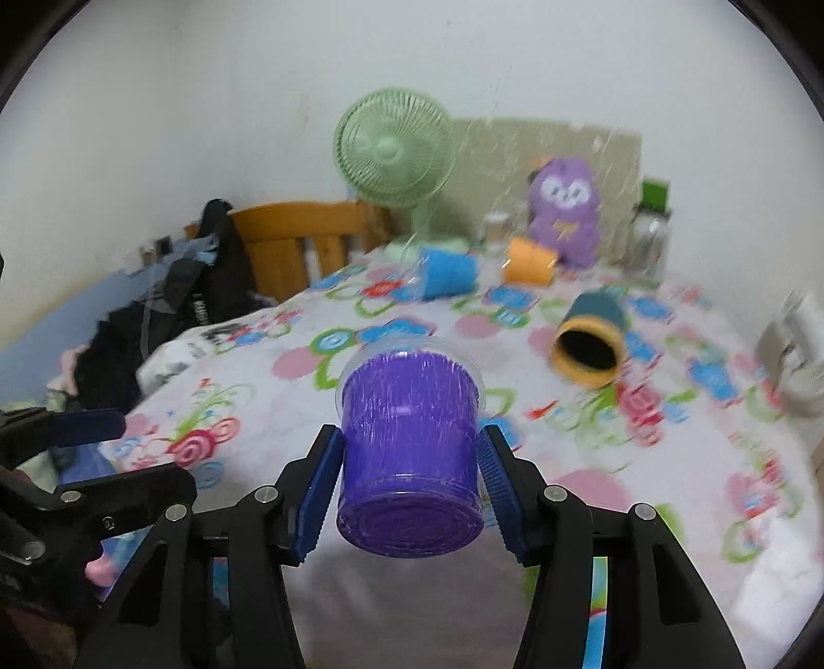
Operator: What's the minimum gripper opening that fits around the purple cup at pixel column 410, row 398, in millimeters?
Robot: Best guess: 47 mm.
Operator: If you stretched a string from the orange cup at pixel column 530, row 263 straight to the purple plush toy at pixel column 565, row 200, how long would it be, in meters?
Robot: About 0.188 m, straight-line.
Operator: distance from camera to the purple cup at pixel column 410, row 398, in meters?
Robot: Close to 0.119 m.
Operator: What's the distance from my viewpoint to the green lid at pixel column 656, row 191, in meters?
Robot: Estimated at 0.346 m.
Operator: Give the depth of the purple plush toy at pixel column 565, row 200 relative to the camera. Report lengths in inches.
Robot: I'd estimate 18.5 in.
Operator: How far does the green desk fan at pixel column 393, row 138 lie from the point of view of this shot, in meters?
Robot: Its depth is about 0.423 m.
